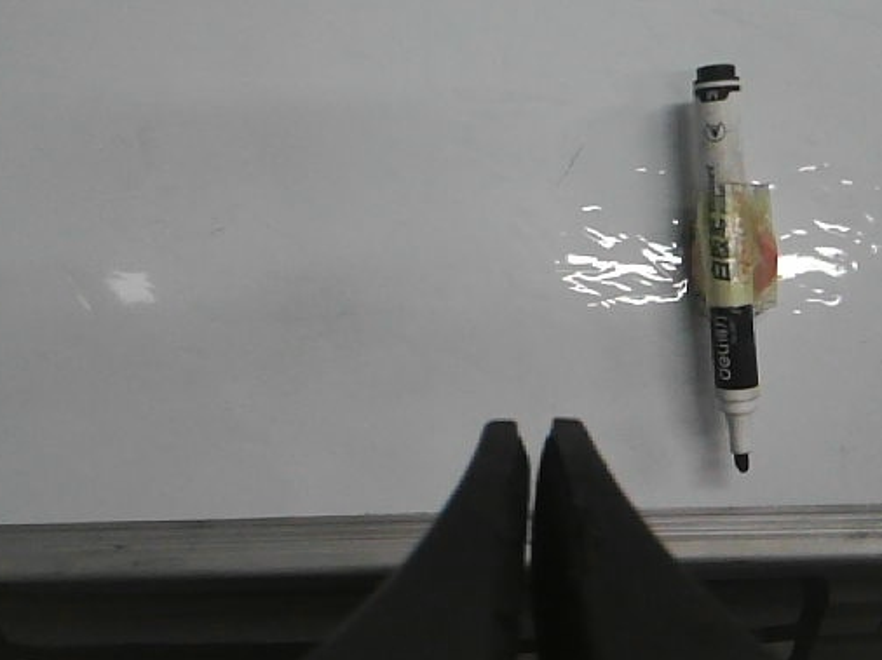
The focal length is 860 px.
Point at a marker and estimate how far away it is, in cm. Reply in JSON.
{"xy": [715, 82], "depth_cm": 28.2}
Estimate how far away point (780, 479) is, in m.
0.31
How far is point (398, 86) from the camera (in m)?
0.30
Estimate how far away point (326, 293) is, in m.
0.30
